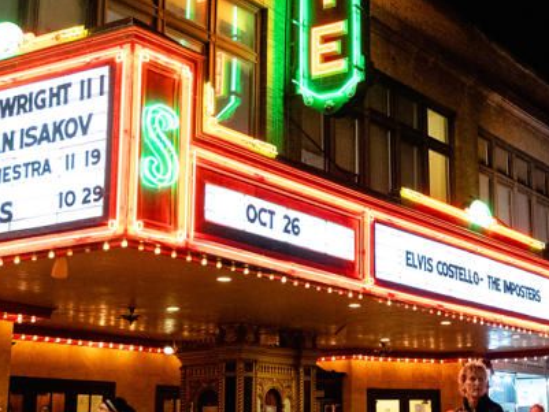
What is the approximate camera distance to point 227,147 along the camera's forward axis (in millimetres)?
10788

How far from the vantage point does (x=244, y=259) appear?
11.0 metres

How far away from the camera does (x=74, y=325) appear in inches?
662

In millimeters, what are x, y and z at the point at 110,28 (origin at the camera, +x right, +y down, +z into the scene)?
(-1435, -1593, 9858)

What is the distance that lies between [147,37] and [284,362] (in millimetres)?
9122

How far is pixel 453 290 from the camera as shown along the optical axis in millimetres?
14953

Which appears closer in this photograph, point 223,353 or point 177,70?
point 177,70

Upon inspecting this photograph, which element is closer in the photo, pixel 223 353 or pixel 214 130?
pixel 214 130

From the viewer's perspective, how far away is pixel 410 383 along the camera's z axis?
2221cm

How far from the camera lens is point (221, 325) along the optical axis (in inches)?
666

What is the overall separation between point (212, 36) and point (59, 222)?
7229 mm

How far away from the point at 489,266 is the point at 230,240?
6347mm

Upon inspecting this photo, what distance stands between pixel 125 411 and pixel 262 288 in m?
2.14

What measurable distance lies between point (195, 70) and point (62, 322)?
23.6 feet

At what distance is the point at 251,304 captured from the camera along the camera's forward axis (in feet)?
47.5

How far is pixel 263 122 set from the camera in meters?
17.0

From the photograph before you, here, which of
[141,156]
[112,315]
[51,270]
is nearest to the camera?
[141,156]

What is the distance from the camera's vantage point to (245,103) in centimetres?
1696

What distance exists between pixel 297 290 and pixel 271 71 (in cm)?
509

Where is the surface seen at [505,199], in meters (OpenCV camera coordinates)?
(5.33, -0.15, 24.19)

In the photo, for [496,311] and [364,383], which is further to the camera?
[364,383]

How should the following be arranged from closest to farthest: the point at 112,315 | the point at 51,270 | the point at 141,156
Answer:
the point at 141,156
the point at 51,270
the point at 112,315

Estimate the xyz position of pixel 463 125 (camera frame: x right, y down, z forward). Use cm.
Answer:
(403, -173, 2248)
